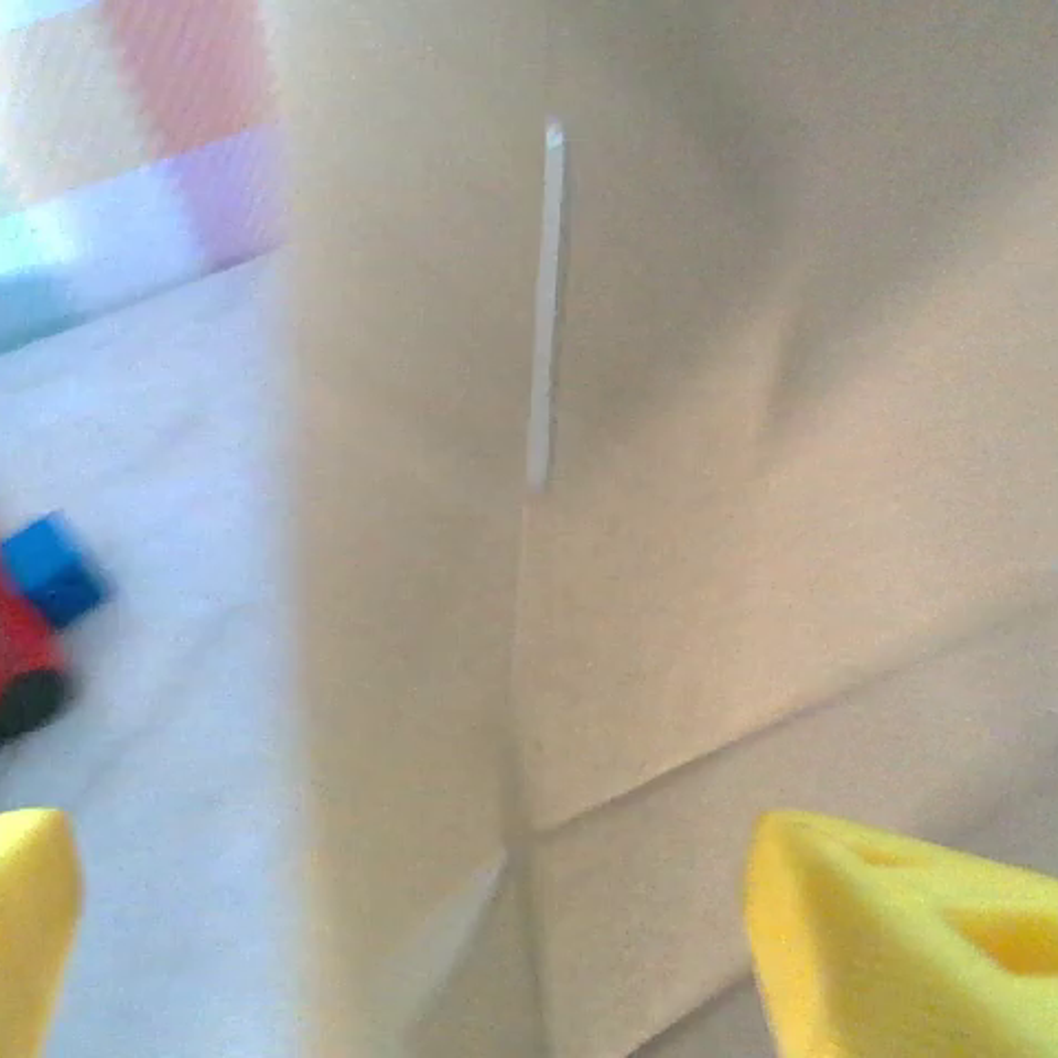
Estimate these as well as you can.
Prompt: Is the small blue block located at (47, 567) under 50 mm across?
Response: yes

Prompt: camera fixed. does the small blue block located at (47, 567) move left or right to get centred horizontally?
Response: right

